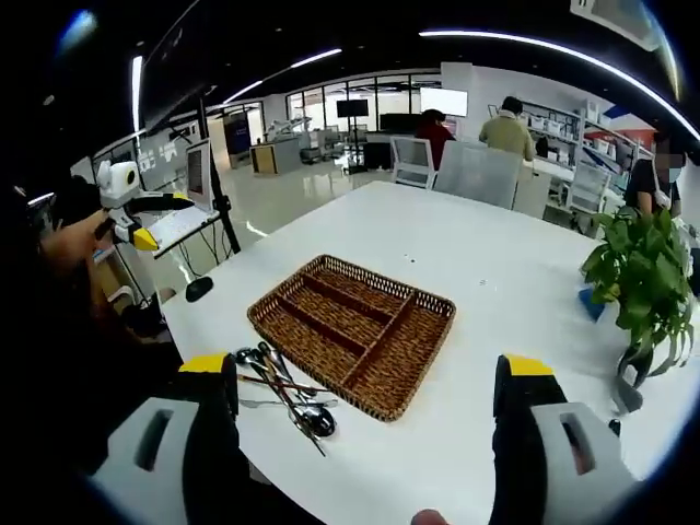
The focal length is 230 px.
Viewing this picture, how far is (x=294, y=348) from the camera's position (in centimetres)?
41.0

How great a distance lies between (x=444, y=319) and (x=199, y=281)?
660 millimetres

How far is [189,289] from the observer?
0.521 meters

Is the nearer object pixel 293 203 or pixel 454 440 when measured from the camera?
pixel 454 440

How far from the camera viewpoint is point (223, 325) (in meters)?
0.458

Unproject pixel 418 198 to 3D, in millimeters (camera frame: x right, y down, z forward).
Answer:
(262, -266, 1024)

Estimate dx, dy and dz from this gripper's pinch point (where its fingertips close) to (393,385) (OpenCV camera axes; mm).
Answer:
(41, 161, 212)

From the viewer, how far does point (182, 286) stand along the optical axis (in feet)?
5.869

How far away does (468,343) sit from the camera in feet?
1.321

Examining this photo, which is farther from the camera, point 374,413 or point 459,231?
point 459,231

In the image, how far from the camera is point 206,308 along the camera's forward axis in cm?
50.0

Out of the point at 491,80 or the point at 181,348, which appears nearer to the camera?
the point at 181,348

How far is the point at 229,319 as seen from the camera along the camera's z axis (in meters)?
0.474

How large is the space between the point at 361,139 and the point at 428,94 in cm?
280.8

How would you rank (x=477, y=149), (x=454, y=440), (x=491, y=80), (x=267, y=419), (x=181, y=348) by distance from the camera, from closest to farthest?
(x=454, y=440) → (x=267, y=419) → (x=181, y=348) → (x=477, y=149) → (x=491, y=80)

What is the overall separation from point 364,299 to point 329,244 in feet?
0.895

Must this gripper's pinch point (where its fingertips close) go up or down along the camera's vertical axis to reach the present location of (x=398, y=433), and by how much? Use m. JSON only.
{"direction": "down", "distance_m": 0.215}

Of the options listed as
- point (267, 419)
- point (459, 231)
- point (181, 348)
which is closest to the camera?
point (267, 419)

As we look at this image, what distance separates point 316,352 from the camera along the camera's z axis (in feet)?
1.321

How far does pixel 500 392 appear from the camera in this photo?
0.071m

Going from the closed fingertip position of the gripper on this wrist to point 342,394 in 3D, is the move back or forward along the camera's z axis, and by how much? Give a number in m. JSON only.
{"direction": "forward", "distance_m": 0.191}

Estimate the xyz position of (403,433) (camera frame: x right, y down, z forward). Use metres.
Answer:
(0.063, 0.271, 0.270)

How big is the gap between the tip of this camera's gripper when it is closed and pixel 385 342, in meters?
0.296

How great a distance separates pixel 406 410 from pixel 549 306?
0.464m

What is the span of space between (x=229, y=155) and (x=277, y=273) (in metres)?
6.336

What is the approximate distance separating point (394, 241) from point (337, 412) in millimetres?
534

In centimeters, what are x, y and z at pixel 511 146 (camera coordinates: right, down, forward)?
(141.9, -104.5, 167.1)
